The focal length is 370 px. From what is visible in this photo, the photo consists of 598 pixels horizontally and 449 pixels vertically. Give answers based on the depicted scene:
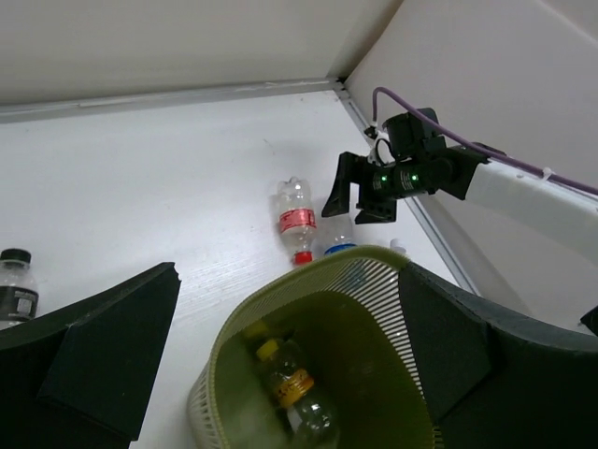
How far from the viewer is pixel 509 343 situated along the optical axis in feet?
0.233

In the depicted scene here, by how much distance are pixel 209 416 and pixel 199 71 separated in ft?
2.179

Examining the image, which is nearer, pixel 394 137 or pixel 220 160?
pixel 394 137

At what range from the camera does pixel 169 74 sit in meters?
0.702

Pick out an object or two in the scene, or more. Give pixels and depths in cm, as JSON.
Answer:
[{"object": "thin grey strip", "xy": [187, 93], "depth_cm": 73.7}]

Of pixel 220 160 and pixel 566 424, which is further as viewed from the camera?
pixel 220 160

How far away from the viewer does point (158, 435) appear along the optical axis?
0.460 metres

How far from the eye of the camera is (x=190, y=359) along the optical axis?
515mm

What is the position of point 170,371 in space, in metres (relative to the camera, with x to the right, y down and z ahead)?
(-0.180, 0.195, 0.498)

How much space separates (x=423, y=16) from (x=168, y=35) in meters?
0.542

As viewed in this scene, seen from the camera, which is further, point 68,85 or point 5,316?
point 68,85

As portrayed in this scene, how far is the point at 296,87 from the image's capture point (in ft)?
2.880

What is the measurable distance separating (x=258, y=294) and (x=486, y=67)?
70.7 cm

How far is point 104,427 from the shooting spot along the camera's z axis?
9.5 cm

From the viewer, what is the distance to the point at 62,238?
52.1 cm

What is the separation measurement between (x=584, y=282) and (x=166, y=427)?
2.487 feet

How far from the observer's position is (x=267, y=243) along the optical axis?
2.132 feet

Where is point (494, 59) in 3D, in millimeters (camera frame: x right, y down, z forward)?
(378, -334, 710)
